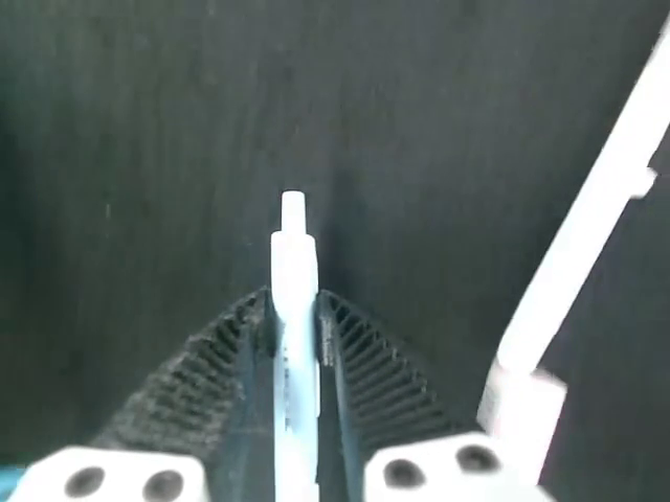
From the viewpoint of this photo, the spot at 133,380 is 5.8 inches away.
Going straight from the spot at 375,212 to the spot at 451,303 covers 1.5 inches.
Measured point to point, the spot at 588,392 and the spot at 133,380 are 5.6 inches apart.
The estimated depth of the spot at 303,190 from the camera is 5.7 inches.
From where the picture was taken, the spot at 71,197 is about 5.6 inches away.
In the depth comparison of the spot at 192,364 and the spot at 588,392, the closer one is the spot at 192,364.
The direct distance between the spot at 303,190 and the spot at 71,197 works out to 2.7 inches.
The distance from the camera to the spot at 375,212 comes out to 5.7 inches.
